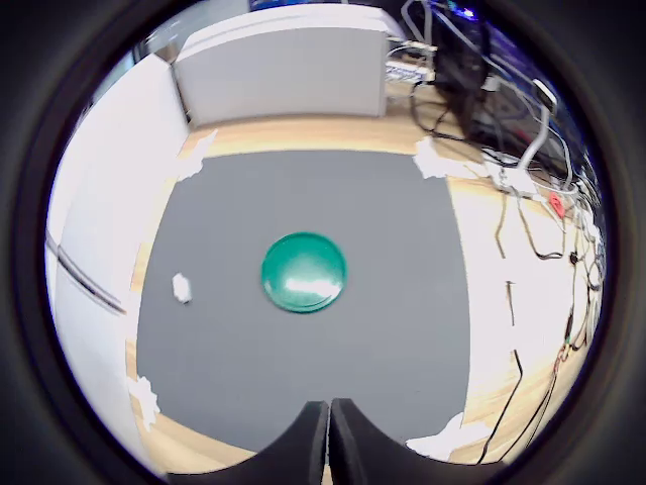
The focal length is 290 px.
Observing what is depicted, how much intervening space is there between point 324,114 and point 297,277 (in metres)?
0.281

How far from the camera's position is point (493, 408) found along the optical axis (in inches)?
7.85

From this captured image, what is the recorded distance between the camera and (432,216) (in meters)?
0.316

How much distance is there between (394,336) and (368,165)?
21.8 centimetres

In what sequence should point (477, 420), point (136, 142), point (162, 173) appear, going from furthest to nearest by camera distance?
point (162, 173) → point (136, 142) → point (477, 420)

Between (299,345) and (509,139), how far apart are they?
46.0cm

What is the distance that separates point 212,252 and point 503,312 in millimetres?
347

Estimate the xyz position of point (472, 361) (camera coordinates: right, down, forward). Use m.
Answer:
(0.154, 0.116, 0.235)

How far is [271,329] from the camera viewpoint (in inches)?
10.48

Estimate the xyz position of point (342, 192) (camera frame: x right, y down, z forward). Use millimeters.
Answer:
(20, -68, 336)

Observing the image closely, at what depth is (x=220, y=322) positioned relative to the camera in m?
0.270

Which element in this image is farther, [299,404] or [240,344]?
[240,344]

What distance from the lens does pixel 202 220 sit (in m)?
0.330

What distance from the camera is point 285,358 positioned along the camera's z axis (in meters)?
0.253

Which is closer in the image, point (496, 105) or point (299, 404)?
point (299, 404)

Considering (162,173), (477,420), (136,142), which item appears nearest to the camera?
(477,420)

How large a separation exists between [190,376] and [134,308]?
0.420ft

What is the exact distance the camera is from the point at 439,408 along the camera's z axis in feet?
0.706

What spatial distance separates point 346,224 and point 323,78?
0.229m

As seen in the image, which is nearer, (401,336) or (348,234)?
(401,336)

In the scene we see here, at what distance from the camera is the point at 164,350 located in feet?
0.835

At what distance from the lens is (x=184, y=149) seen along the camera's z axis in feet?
1.336

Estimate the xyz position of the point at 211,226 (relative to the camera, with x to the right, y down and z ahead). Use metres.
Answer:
(-0.139, -0.029, 0.324)
